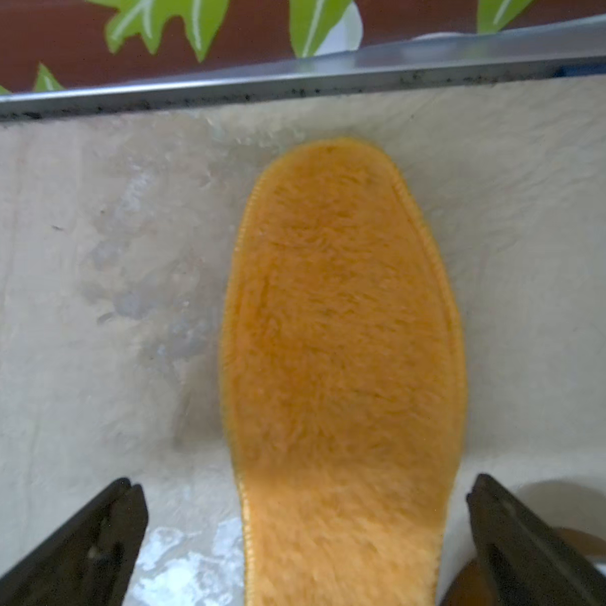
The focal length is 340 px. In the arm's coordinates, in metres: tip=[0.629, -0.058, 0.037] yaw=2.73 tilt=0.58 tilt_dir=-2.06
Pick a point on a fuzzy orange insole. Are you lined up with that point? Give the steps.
Fuzzy orange insole: at (331, 263)
Spot straight below the gripper: (302, 495)
Gap right in the image: about 0.009 m
Gap up in the image: about 0.063 m
Image right, in the arm's axes = (cos(yaw), sin(yaw)) = (cos(2.73), sin(2.73)) = (-0.916, 0.400)
Image up, in the arm's axes = (-sin(yaw), cos(yaw)) = (-0.400, -0.916)
Move = gap right * image right + gap up * image up = 0.009 * (-0.916, 0.400) + 0.063 * (-0.400, -0.916) = (-0.033, -0.054) m
Target = tip + move = (0.629, -0.058) + (-0.033, -0.054) = (0.596, -0.112) m
Distance to move = sqrt((-0.033)^2 + (-0.054)^2) = 0.063 m
Lined up (within 0.02 m)? 0.063 >= 0.02, so no
